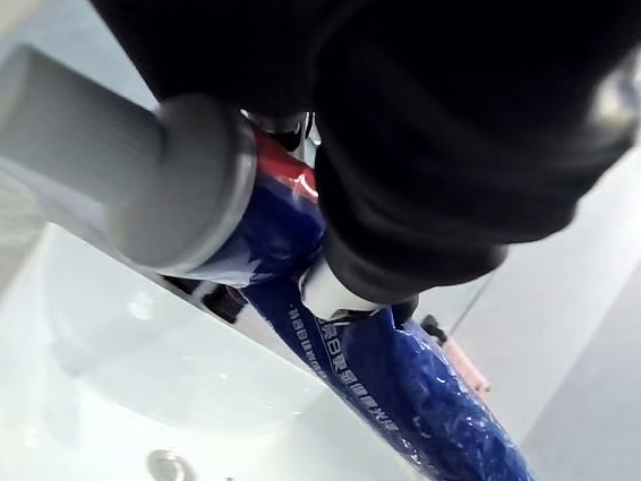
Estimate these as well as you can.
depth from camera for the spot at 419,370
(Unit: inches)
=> 4.3 in
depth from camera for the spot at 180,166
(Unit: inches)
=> 3.0 in
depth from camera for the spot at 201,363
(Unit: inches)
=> 15.7 in
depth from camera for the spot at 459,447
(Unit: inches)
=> 4.2 in
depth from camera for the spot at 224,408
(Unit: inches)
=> 16.8 in
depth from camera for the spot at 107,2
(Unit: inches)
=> 2.6 in
